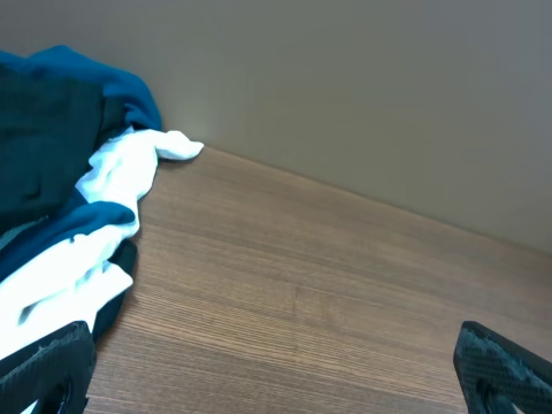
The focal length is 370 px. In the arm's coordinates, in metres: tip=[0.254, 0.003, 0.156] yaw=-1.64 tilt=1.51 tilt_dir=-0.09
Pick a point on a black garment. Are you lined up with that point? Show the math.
Black garment: pixel (9, 130)
Going straight down, the gripper lands: below the image
Gap right in the image ≈ -0.223 m
Gap up in the image ≈ 0.266 m
Image right, in the arm's axes = (cos(yaw), sin(yaw)) = (cos(-1.64), sin(-1.64)) = (-0.069, -0.998)
Image up, in the arm's axes = (-sin(yaw), cos(yaw)) = (0.998, -0.069)
Move = gap right × image right + gap up × image up = -0.223 × (-0.069, -0.998) + 0.266 × (0.998, -0.069) = (0.281, 0.204) m
Goal = tip + move = (0.254, 0.003) + (0.281, 0.204) = (0.535, 0.207) m
Length of the move = √(0.281² + 0.204²) = 0.347 m
Lined up (within 0.02 m)? 0.347 ≥ 0.02, so no
